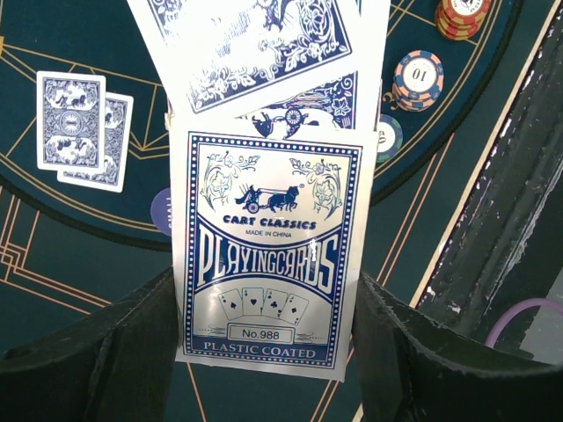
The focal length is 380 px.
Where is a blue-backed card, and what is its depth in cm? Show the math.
Location: (271, 47)
Opposite edges: (152, 58), (355, 58)
Size in the image = 355 − 152 = 203 px
Real size ≈ 6.0 cm
Distance from the camera = focal length × real size ÷ size in the image = 380 × 6.0 ÷ 203 = 11.2 cm
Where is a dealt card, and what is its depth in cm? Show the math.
Location: (69, 91)
Opposite edges: (69, 170), (70, 74)
Size in the image = √((70 − 69)² + (170 − 74)²) = 96 px
Real size ≈ 8.7 cm
Distance from the camera = focal length × real size ÷ size in the image = 380 × 8.7 ÷ 96 = 34.4 cm
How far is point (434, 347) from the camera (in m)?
0.073
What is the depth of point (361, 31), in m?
0.110
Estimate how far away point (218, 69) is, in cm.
11.1
